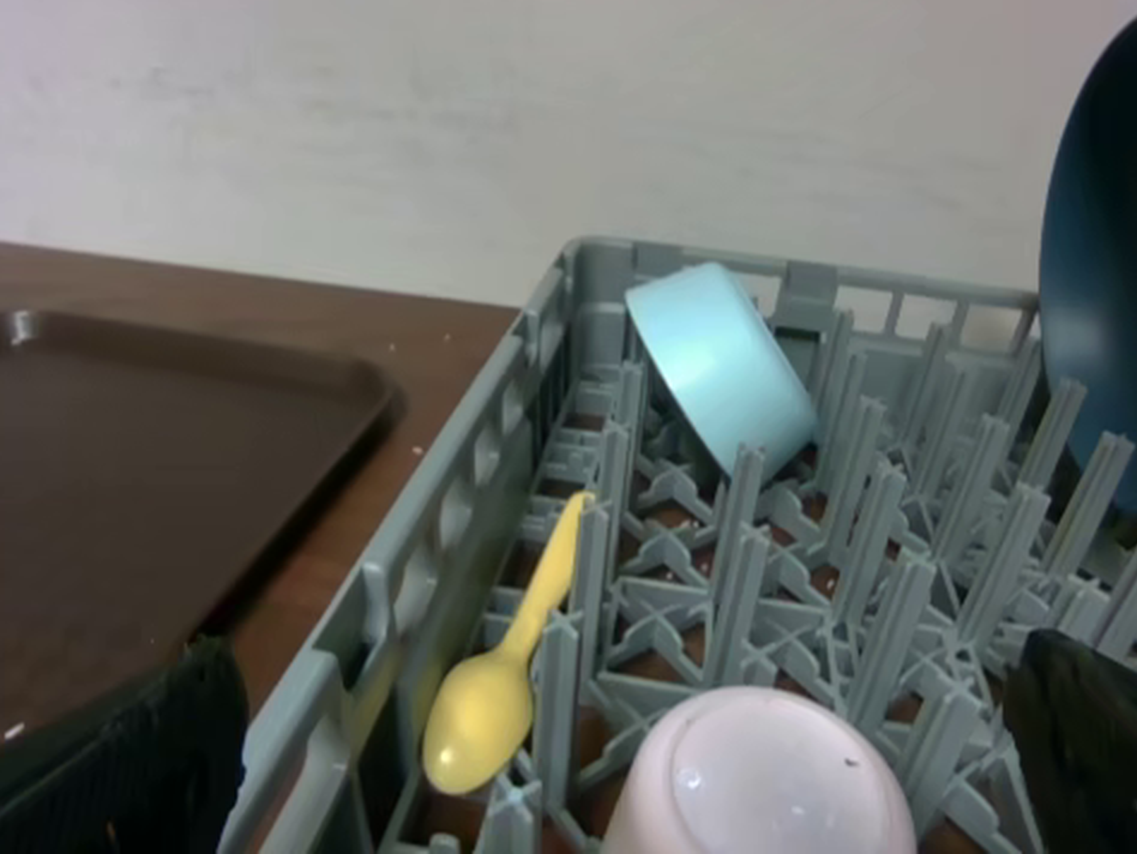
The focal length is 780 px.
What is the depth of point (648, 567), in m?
0.357
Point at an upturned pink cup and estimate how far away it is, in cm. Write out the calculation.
Position in the image: (763, 771)
Opposite edges: (632, 770), (888, 770)
Size in pixels = 888 - 632 = 256 px
Actual size ≈ 5.4 cm
Distance from the camera = focal length · actual size / size in pixels = 780 · 5.4 / 256 = 16.5 cm
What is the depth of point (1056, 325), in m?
0.405
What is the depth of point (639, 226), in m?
0.595
